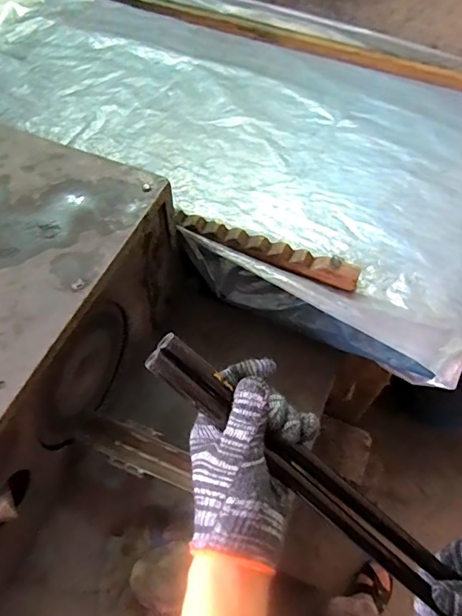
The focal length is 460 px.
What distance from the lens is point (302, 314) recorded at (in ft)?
1.943

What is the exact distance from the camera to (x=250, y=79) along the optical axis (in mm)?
757

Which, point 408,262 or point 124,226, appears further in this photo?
point 408,262

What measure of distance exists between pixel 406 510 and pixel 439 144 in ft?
3.274

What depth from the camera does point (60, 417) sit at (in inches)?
18.96

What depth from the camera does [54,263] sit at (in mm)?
456

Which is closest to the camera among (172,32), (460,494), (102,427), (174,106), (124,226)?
(124,226)

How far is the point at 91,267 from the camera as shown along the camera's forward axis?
1.495ft

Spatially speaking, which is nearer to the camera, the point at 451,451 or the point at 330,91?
the point at 330,91

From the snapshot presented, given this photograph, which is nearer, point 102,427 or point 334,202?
point 102,427

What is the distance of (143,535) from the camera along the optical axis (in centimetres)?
50.9

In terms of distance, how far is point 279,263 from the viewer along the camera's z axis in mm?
588

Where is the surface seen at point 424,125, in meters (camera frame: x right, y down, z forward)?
(0.301, -0.285, 0.722)

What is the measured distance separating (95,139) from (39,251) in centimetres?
30.7

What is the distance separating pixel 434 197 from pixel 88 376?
52.4 cm

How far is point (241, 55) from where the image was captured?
2.629 feet

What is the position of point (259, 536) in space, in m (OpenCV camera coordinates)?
(0.019, 0.155, 0.312)

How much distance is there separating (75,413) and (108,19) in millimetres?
737

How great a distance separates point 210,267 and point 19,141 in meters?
0.273

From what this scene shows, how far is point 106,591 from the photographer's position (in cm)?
47.3

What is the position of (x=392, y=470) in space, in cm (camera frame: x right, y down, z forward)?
(45.6, 45.9, 130.8)

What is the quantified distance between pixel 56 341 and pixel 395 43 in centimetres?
76.6

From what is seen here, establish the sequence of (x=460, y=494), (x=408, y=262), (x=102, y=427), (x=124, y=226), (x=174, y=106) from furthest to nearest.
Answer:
(x=460, y=494) > (x=174, y=106) > (x=408, y=262) > (x=102, y=427) > (x=124, y=226)
